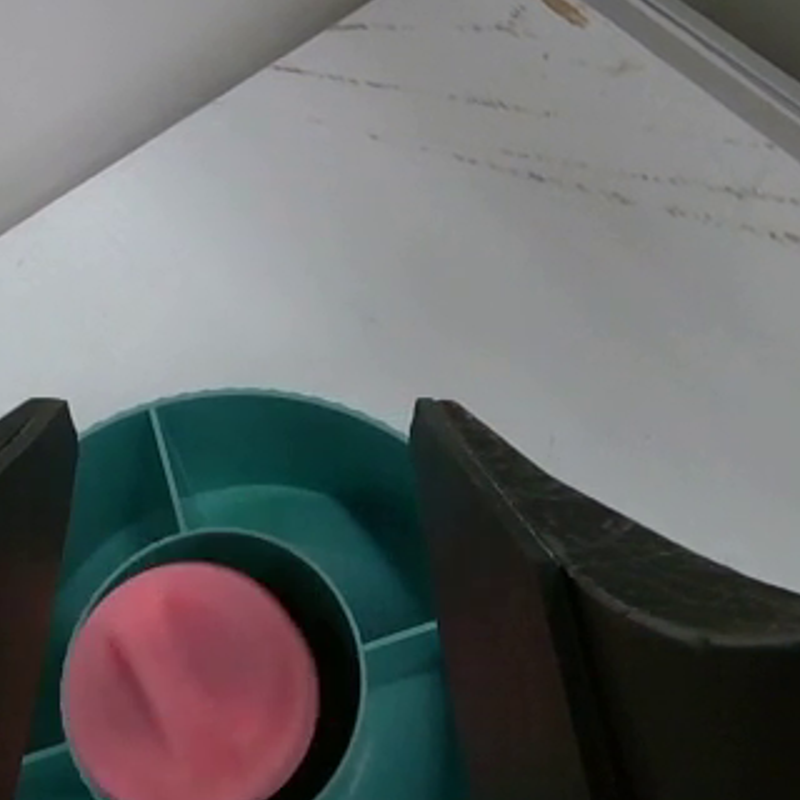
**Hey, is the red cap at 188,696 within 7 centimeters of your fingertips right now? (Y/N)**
Y

